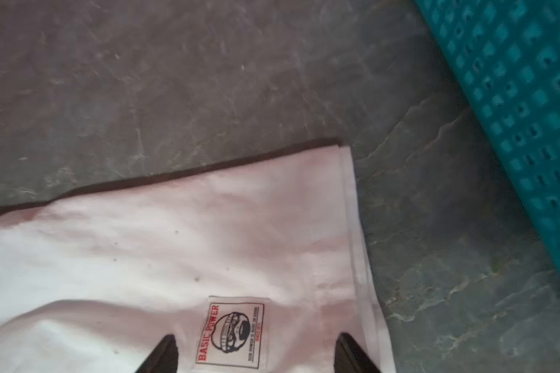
To line up with the small printed label, the gripper must shift left.
Seen from the wrist camera, the white cloth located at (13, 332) is offset from the fingertips by 16.5 cm to the left.
For the fingertips to be even with the small printed label, the arm must advance 4.7 cm.
Along the tool axis, the white cloth sits beyond the tool tip by 6.9 cm.
